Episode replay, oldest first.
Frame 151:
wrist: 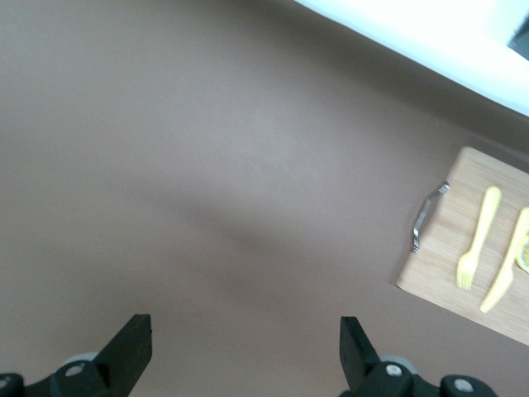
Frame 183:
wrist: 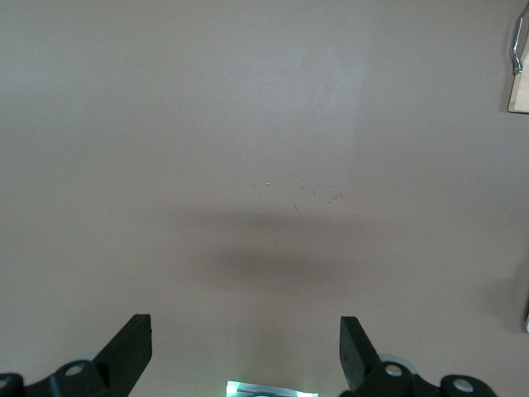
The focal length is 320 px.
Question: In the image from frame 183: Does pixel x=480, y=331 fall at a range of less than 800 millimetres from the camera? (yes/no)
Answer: Yes

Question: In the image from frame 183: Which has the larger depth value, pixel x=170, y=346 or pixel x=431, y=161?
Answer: pixel x=170, y=346

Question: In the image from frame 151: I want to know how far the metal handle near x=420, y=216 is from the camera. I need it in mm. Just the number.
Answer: 494

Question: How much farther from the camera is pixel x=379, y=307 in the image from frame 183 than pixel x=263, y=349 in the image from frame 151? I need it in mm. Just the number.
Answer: 112

